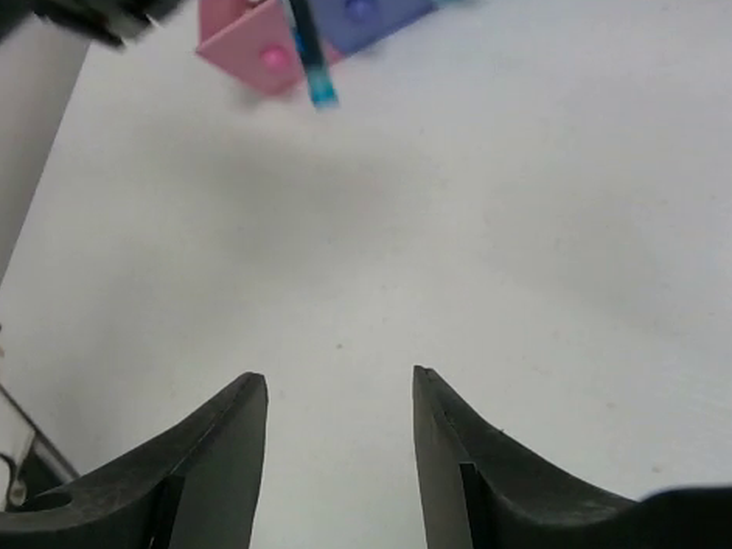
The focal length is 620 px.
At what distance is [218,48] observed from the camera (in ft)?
1.379

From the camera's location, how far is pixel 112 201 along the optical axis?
58.2 cm

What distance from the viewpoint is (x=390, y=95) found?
1.369ft

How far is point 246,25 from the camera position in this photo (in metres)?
0.402

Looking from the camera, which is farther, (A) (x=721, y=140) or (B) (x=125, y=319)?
(B) (x=125, y=319)

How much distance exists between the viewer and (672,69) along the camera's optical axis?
316 mm

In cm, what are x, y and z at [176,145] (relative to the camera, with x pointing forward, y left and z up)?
(54.3, 16.7, 11.3)

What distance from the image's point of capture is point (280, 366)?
1.388ft

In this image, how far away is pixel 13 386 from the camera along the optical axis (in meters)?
0.620

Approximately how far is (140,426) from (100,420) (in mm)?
57

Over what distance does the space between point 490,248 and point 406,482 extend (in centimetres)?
14.4

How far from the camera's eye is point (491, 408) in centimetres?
33.2

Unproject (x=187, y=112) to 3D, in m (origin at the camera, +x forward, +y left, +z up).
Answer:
(0.544, 0.157, 0.142)

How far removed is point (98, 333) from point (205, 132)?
0.676 ft

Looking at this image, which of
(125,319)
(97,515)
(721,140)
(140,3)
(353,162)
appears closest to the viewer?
(97,515)

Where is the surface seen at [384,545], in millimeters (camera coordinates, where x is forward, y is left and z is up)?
(351, -11, -158)

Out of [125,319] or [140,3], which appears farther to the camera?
[125,319]

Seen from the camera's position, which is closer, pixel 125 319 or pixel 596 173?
pixel 596 173

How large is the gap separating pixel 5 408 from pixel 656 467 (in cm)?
60.8

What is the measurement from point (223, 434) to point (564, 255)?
264 mm

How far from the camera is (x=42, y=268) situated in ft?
2.079

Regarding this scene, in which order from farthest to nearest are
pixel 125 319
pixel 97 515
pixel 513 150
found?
1. pixel 125 319
2. pixel 513 150
3. pixel 97 515

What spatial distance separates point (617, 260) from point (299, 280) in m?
0.210
